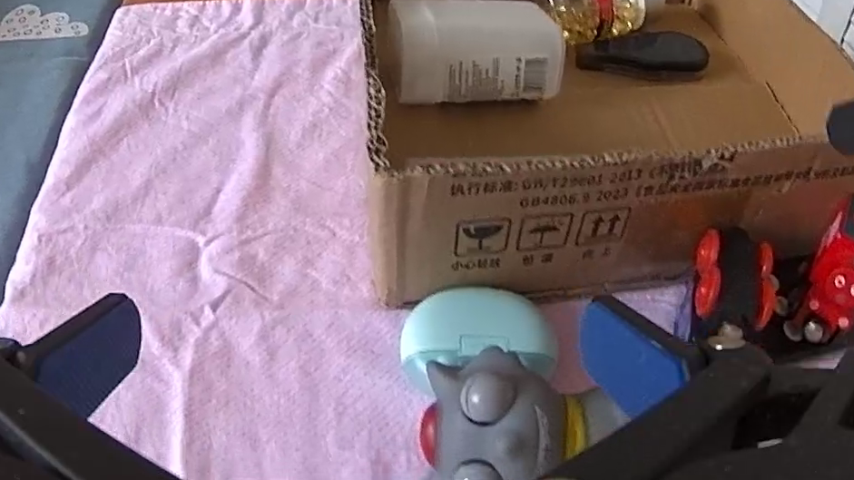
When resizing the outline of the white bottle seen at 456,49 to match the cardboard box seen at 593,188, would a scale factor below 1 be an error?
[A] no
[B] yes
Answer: B
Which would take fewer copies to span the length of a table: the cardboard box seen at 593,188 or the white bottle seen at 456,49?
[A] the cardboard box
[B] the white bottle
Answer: A
